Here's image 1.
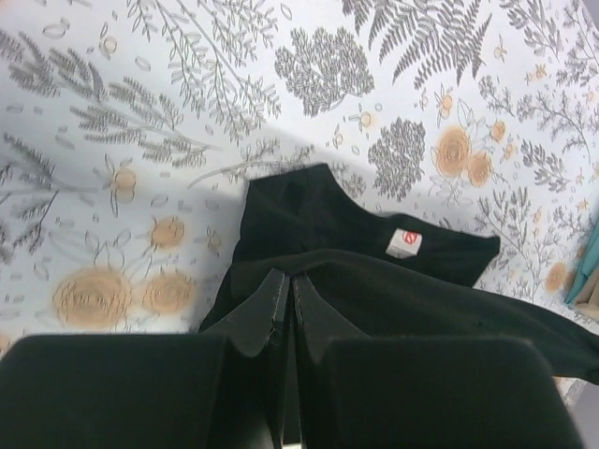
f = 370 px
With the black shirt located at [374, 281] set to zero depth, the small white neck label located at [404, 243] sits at 66 millimetres.
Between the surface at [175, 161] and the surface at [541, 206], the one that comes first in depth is the surface at [175, 161].
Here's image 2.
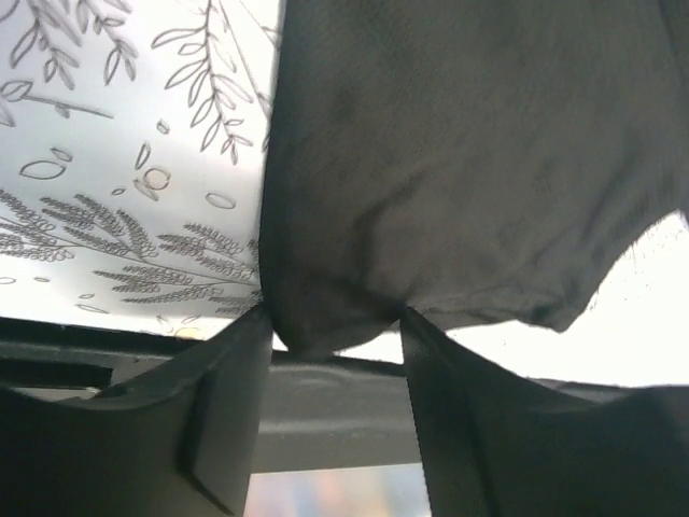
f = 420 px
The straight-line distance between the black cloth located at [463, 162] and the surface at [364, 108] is 36 millimetres.
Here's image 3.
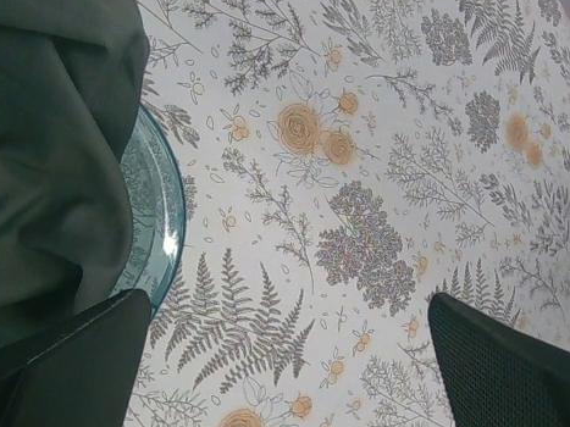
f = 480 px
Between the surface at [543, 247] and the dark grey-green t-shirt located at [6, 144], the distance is 551 millimetres.
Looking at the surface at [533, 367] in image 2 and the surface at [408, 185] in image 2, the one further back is the surface at [533, 367] in image 2.
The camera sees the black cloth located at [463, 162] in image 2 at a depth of 118 millimetres.
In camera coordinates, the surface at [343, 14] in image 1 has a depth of 232 millimetres.
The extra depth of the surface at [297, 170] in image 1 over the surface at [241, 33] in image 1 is 37 millimetres.
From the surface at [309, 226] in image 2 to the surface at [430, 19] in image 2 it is 59 millimetres.
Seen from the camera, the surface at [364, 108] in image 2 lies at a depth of 99 millimetres.
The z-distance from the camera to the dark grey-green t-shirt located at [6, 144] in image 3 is 217 millimetres.
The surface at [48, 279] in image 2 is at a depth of 116 millimetres.
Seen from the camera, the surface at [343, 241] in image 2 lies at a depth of 126 millimetres.
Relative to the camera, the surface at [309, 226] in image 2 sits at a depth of 120 millimetres.
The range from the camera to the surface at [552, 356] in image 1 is 231 millimetres.
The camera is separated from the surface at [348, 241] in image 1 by 278 millimetres.
